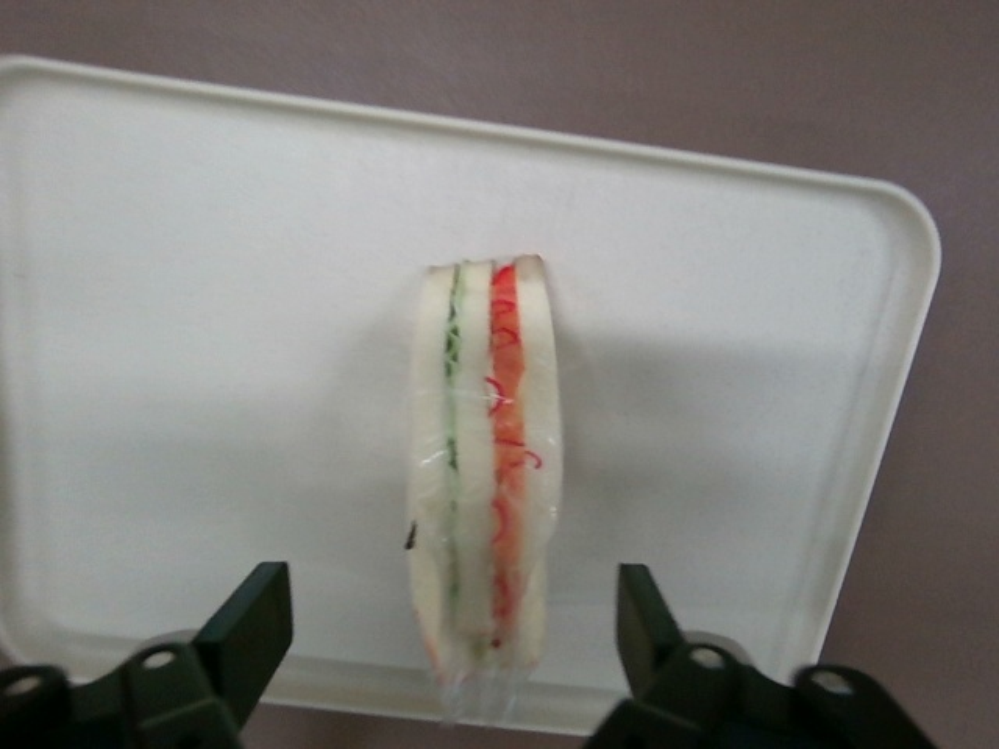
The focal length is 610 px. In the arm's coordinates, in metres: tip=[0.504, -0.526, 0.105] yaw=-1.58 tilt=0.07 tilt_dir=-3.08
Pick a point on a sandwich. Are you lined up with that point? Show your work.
Sandwich: pixel (483, 515)
Going straight down, the gripper lands at: (464, 524)
Gap right in the image ≈ 0.006 m
Gap up in the image ≈ 0.003 m
Image right, in the arm's axes = (cos(yaw), sin(yaw)) = (cos(-1.58), sin(-1.58)) = (-0.009, -1.000)
Image up, in the arm's axes = (-sin(yaw), cos(yaw)) = (1.000, -0.009)
Move = gap right × image right + gap up × image up = 0.006 × (-0.009, -1.000) + 0.003 × (1.000, -0.009) = (0.003, -0.006) m
Goal = tip + move = (0.504, -0.526) + (0.003, -0.006) = (0.507, -0.532) m
Distance to move = √(0.003² + (-0.006)²) = 0.007 m
Lined up (within 0.02 m)? 0.007 < 0.02, so yes
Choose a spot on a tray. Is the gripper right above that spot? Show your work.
Tray: pixel (205, 312)
Going straight down, the gripper lands at: (464, 524)
Gap right in the image ≈ -0.108 m
Gap up in the image ≈ 0.061 m
Image right, in the arm's axes = (cos(yaw), sin(yaw)) = (cos(-1.58), sin(-1.58)) = (-0.009, -1.000)
Image up, in the arm's axes = (-sin(yaw), cos(yaw)) = (1.000, -0.009)
Move = gap right × image right + gap up × image up = -0.108 × (-0.009, -1.000) + 0.061 × (1.000, -0.009) = (0.062, 0.107) m
Goal = tip + move = (0.504, -0.526) + (0.062, 0.107) = (0.566, -0.419) m
Distance to move = √(0.062² + 0.107²) = 0.124 m
Lined up (within 0.02 m)? 0.124 ≥ 0.02, so no
